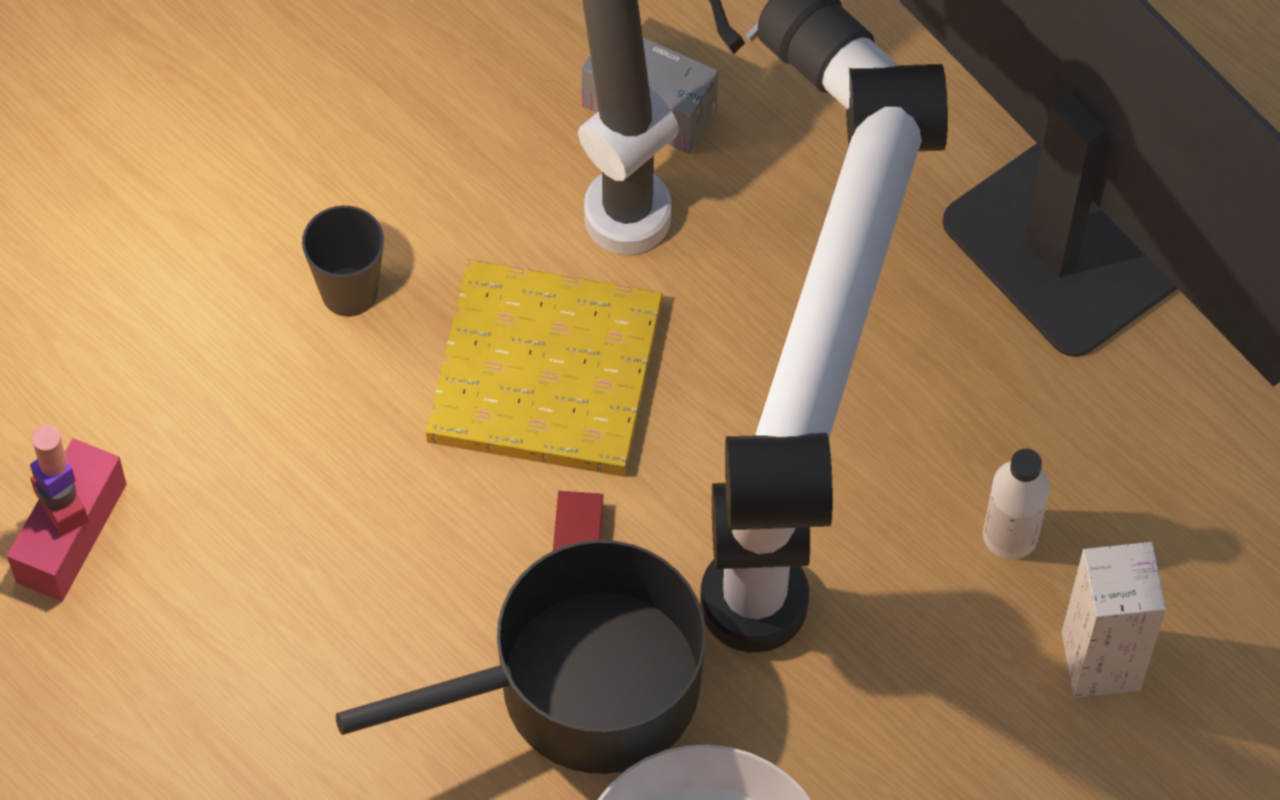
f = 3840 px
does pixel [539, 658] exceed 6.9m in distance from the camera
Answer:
No
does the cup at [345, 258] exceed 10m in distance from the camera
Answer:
No
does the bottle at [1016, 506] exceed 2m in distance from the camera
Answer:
Yes
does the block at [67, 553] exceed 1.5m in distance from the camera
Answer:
Yes
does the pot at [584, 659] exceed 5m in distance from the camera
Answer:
No
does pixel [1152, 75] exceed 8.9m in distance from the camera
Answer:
No
